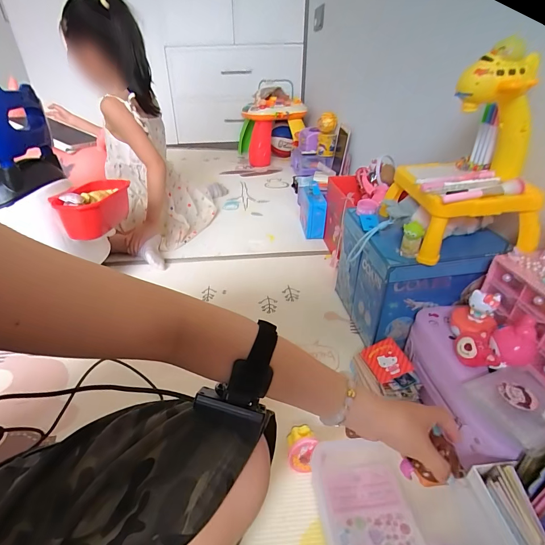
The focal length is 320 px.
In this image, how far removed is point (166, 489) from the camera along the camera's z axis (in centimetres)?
27.3

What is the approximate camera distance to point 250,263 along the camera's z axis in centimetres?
100.0

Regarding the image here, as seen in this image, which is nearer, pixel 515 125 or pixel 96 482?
pixel 96 482

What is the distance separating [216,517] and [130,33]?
1171 mm

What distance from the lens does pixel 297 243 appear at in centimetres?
109.3

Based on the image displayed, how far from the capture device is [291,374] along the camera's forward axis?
0.970ft

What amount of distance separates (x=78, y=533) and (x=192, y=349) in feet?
0.577

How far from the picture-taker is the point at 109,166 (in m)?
1.039

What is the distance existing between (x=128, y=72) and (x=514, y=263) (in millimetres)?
1121

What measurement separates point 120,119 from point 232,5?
132.1 centimetres

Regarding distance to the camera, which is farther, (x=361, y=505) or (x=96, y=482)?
(x=361, y=505)

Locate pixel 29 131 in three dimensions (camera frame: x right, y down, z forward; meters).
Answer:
(-0.516, -0.300, 0.653)

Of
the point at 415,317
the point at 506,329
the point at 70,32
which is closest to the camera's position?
the point at 506,329

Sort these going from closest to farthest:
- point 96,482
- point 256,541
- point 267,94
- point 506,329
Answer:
point 96,482 < point 256,541 < point 506,329 < point 267,94

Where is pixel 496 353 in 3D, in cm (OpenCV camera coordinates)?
(30.8, 11.2, 46.0)

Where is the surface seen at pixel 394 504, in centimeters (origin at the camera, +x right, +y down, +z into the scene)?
(15.7, 30.1, 42.5)

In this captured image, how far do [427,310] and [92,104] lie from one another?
1250mm

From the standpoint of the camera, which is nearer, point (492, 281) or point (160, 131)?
point (492, 281)

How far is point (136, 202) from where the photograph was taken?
104.4cm

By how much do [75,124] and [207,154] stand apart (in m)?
1.093

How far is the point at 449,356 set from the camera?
1.652ft

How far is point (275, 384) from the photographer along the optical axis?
0.299m

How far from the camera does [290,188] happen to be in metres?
1.578
